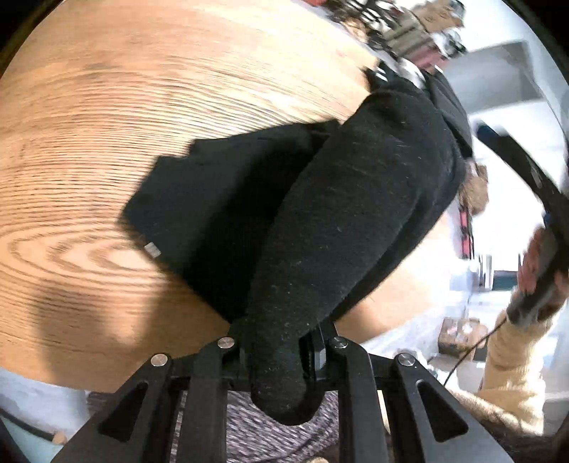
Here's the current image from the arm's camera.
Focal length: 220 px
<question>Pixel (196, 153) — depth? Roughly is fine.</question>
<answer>Roughly 0.22 metres</answer>
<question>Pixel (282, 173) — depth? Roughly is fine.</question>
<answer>Roughly 0.26 metres</answer>
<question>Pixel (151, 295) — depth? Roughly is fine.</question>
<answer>Roughly 0.20 metres</answer>
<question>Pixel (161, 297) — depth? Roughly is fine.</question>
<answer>Roughly 0.20 metres</answer>
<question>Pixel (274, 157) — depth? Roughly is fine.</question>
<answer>Roughly 0.26 metres</answer>
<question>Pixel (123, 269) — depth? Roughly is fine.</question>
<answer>Roughly 0.18 metres</answer>
